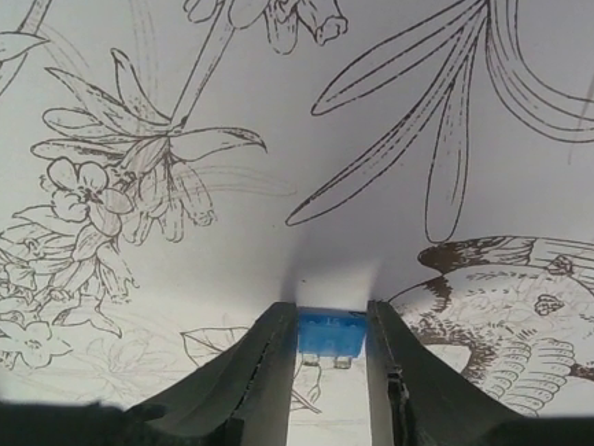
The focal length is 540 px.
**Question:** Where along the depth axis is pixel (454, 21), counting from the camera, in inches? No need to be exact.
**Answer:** 4 inches.

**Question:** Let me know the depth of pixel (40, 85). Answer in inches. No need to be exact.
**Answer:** 5 inches.

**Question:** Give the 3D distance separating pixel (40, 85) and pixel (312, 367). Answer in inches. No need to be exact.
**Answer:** 4 inches.

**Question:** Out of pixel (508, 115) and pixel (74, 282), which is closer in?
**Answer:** Pixel (508, 115).

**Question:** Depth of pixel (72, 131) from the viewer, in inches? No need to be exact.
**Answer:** 5 inches.

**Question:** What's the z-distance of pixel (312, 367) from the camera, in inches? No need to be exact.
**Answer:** 6 inches.

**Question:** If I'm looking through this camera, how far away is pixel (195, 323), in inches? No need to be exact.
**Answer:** 6 inches.

